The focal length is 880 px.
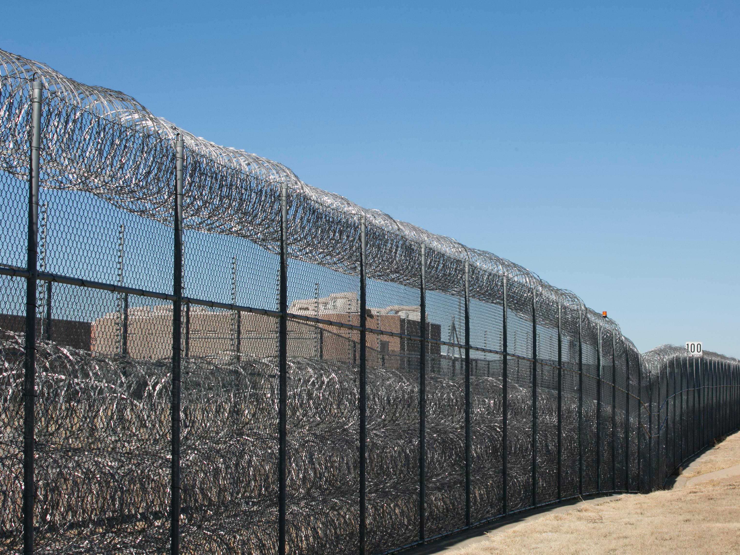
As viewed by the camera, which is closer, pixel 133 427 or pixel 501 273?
pixel 133 427

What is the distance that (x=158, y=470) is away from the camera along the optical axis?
514 centimetres

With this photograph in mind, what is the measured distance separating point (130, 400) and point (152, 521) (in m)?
0.74

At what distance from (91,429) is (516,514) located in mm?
8036

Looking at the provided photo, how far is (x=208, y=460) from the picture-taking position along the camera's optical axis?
5.54 m

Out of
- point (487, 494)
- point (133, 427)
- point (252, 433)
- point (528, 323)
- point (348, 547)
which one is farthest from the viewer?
point (528, 323)

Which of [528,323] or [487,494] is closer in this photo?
[487,494]

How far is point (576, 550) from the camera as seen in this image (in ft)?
28.3

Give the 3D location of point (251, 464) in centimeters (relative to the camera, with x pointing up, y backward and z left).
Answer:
(-127, -596, 81)

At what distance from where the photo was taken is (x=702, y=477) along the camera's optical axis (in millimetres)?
22606

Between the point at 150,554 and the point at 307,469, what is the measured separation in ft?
6.39

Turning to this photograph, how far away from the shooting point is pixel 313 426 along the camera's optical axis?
6860mm

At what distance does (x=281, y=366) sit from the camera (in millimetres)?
6140

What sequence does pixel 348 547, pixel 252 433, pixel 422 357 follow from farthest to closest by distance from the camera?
pixel 422 357, pixel 348 547, pixel 252 433

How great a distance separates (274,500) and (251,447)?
497mm

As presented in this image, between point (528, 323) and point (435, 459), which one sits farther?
point (528, 323)

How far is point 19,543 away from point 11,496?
0.77 ft

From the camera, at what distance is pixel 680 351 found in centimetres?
2754

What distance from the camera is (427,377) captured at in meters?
9.32

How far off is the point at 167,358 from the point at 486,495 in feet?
20.7

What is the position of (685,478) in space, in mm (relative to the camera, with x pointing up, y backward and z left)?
(-5302, -23167, -8332)

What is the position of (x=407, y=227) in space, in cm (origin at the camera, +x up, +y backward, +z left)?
(57, -996, -42)

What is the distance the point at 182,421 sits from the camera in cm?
541
